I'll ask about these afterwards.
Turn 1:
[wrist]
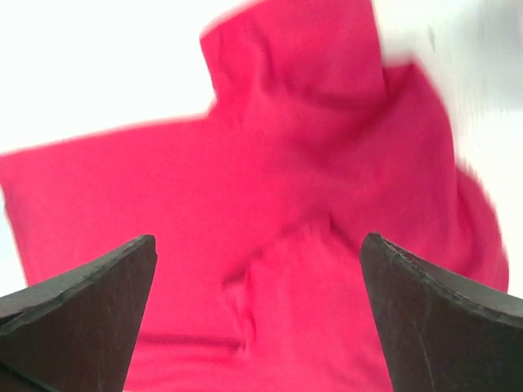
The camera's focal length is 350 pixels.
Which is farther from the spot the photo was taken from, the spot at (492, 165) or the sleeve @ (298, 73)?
the sleeve @ (298, 73)
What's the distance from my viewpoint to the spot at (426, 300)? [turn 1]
9.1 cm
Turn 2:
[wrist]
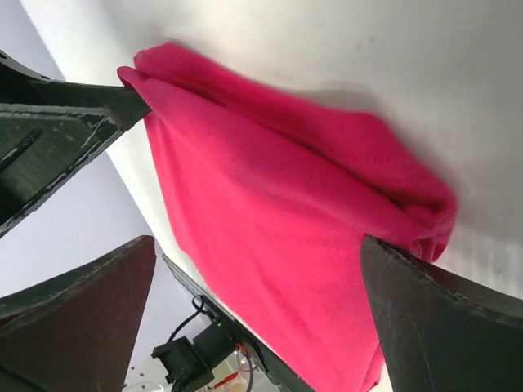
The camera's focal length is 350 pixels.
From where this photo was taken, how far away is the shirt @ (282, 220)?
18.8 cm
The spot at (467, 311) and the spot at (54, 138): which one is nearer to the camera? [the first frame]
the spot at (467, 311)
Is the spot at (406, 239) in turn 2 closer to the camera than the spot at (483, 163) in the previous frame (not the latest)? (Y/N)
Y
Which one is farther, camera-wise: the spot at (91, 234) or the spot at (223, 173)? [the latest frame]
the spot at (91, 234)
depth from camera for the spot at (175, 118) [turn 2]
20.7 cm
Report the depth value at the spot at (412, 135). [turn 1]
26.6 cm
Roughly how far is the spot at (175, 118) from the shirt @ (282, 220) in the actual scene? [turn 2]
8.7 cm
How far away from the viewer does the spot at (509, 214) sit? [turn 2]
10.9 cm
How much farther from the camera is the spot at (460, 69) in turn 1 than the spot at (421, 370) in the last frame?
15.3 cm
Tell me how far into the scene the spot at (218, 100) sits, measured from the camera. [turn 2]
19.8 cm
